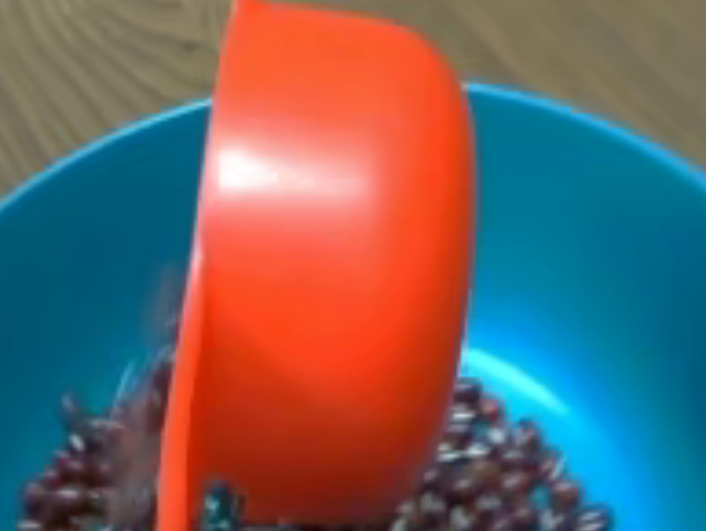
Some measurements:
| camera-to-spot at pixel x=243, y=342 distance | 12.4 cm. |
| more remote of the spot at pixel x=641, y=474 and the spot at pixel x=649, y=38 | The spot at pixel x=649, y=38. |
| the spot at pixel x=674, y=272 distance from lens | 23.0 cm. |
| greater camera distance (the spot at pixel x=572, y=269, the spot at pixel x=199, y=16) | The spot at pixel x=199, y=16. |
